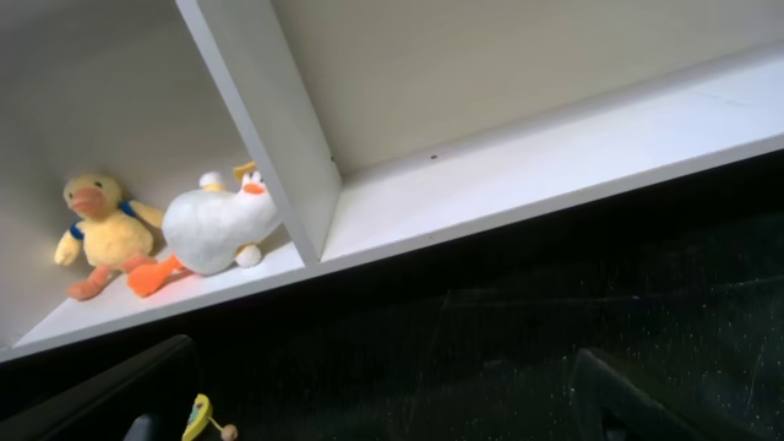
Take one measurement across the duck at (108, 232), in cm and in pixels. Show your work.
Actual size ≈ 11.7 cm
Edges: (101, 290), (116, 181)
Size in the image = √((116 - 101)² + (290 - 181)²) = 110 px
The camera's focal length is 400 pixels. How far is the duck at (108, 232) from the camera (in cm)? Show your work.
Depth = focal length × actual size / size in the image = 400 × 11.7 / 110 = 42.5 cm
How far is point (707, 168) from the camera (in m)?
0.265
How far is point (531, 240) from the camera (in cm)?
36.8
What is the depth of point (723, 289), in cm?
26.4
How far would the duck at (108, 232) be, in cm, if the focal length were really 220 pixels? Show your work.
Depth = focal length × actual size / size in the image = 220 × 11.7 / 110 = 23.4 cm
